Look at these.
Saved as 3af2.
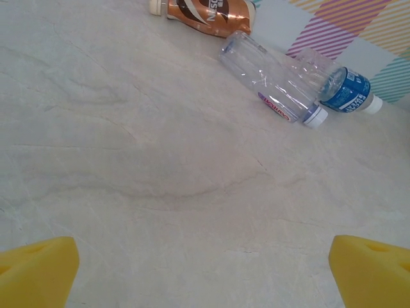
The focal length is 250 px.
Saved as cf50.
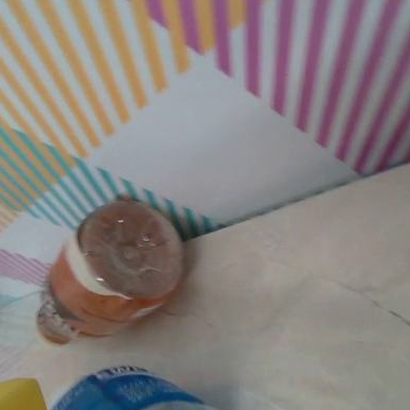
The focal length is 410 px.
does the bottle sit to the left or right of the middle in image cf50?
Left.
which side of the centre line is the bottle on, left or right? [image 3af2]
Right.
